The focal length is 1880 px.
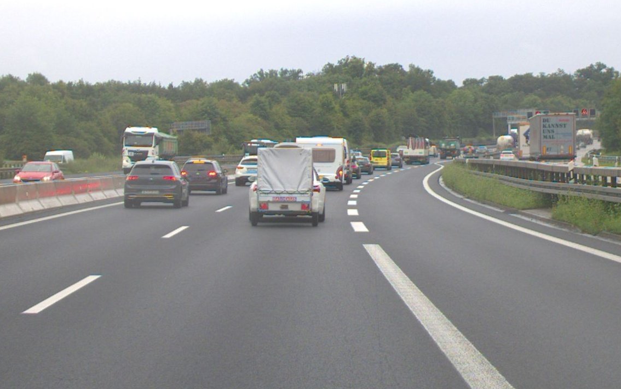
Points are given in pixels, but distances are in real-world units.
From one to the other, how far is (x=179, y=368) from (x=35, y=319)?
4176 millimetres

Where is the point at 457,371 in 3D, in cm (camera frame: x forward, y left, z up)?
(1384, -109, -130)

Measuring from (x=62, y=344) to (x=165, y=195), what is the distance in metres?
41.2

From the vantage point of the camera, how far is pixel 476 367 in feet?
45.6

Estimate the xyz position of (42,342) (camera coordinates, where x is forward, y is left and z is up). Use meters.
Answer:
(15.54, 2.22, -1.22)

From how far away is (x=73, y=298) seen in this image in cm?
2027

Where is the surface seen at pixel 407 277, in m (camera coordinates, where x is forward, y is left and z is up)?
(24.16, -1.24, -1.07)

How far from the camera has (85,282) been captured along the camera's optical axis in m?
23.3

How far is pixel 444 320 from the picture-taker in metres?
17.8

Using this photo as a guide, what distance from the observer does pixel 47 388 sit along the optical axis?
12.7 meters

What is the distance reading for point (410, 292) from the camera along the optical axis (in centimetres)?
2161

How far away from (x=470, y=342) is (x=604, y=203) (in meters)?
28.4

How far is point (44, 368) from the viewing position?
13.9m

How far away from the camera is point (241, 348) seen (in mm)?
15399

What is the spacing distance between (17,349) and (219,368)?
8.07ft

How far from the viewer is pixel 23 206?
47.2 metres

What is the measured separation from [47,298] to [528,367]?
25.5ft
